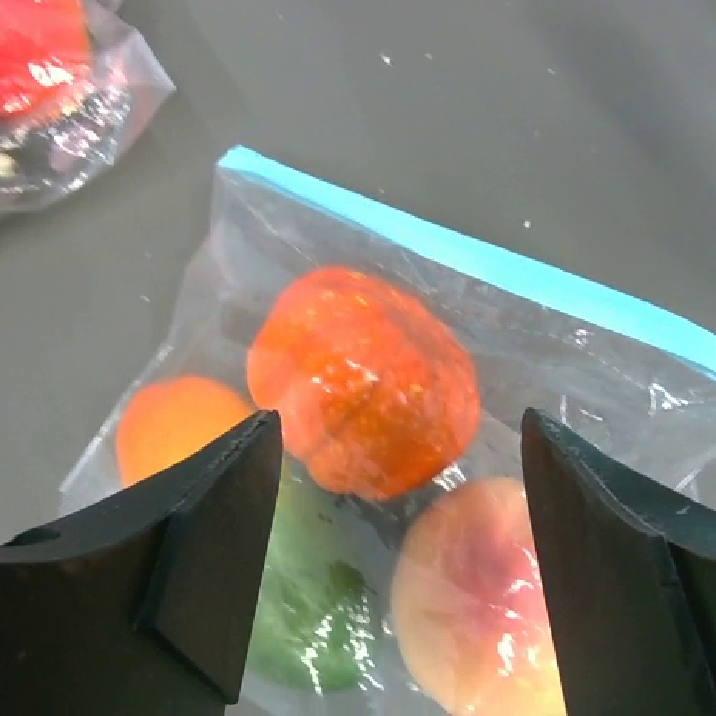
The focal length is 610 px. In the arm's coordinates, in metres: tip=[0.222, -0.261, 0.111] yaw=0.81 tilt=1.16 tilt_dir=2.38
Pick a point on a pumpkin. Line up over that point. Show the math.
Pumpkin: pixel (368, 380)
Going straight down, the gripper lands at: (401, 438)
Offset right in the image ≈ -0.010 m
Offset up in the image ≈ 0.016 m
Image right, in the arm's axes = (cos(yaw), sin(yaw)) = (cos(0.81), sin(0.81)) = (0.689, 0.724)
Image up, in the arm's axes = (-sin(yaw), cos(yaw)) = (-0.724, 0.689)
Move = offset right × image right + offset up × image up = -0.010 × (0.689, 0.724) + 0.016 × (-0.724, 0.689) = (-0.018, 0.004) m
Target = tip + move = (0.222, -0.261) + (-0.018, 0.004) = (0.204, -0.257) m
Distance to move = √((-0.018)² + 0.004²) = 0.018 m
Lined up before moving (within 0.02 m)? 0.018 < 0.02, so yes
